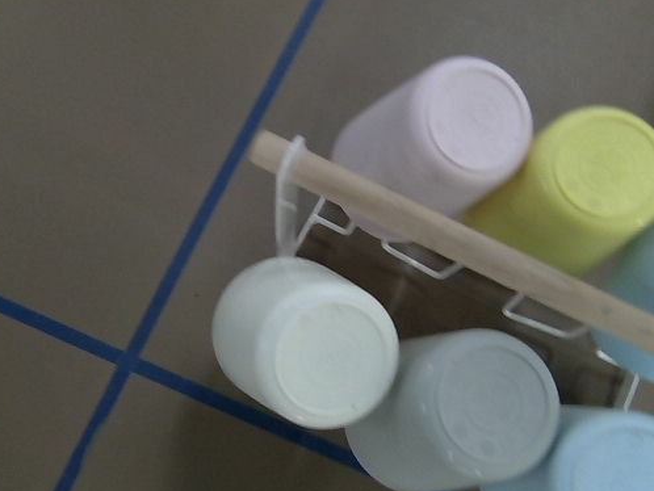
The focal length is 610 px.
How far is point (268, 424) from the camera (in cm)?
38.2
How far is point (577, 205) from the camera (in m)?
0.241
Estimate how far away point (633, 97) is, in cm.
42.6
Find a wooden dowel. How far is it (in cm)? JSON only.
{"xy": [392, 210], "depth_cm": 22.5}
